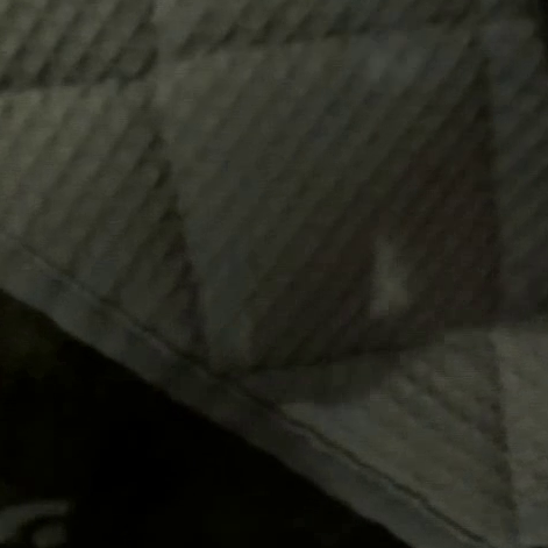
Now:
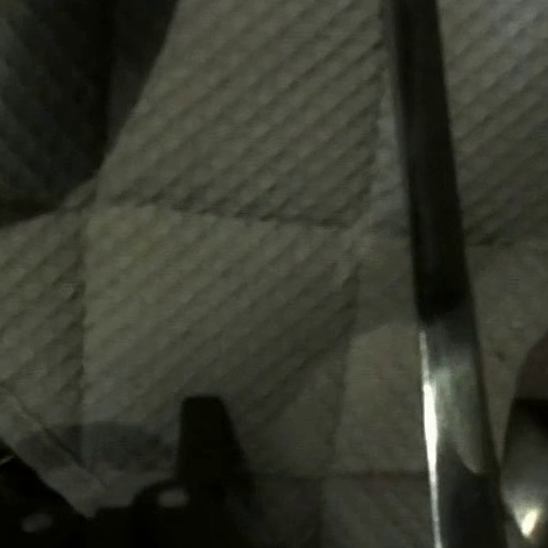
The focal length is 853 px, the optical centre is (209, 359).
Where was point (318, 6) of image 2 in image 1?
out of view
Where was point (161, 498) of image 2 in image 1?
on the gripper
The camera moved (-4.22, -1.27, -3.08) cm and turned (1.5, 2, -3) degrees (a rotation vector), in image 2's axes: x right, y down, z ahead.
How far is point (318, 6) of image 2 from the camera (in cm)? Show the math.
Same point in image 1: out of view, so can't triangulate
Depth by eye ≈ 14.6 cm
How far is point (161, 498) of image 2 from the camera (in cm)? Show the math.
Same point in image 1: it moves with the camera, so can't triangulate
Depth by eye ≈ 12.2 cm
